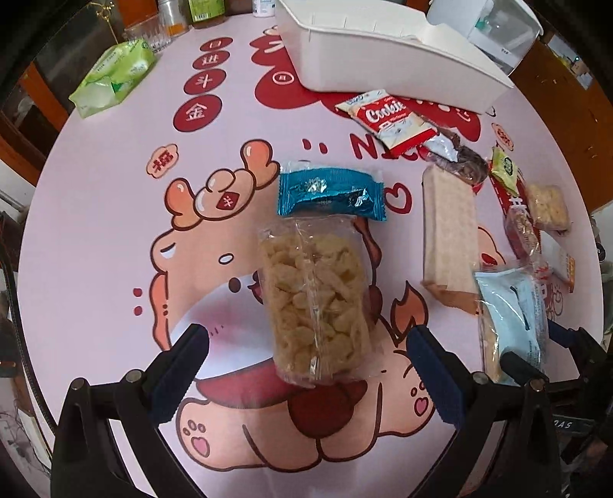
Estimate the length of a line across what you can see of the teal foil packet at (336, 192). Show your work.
True span ≈ 7.7 cm
Endpoints: (278, 190), (384, 195)
Apparent span = √((384 − 278)² + (195 − 190)²) = 106 px
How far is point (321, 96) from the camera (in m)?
0.211
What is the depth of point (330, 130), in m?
0.198
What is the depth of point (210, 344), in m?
0.147
